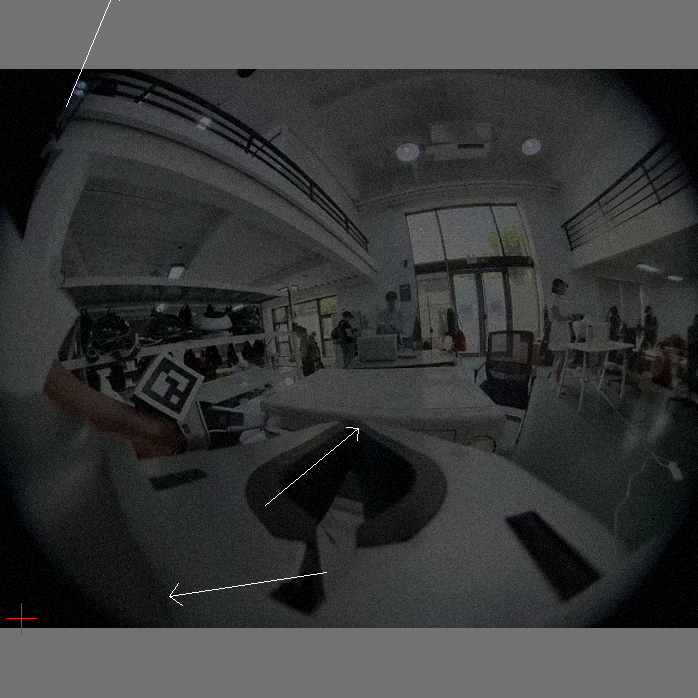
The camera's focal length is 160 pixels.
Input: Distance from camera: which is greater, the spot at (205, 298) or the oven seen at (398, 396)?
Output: The spot at (205, 298).
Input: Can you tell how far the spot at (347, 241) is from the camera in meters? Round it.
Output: 2.7m.
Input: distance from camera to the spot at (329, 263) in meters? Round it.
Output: 3.2m.
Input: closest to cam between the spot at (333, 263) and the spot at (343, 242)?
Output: The spot at (343, 242).
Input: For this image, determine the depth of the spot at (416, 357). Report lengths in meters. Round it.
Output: 1.8m.
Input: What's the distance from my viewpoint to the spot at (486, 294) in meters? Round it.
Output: 3.6m.
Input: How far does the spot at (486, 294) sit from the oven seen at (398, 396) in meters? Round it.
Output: 5.0m.
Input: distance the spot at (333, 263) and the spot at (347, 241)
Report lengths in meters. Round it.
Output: 0.8m.
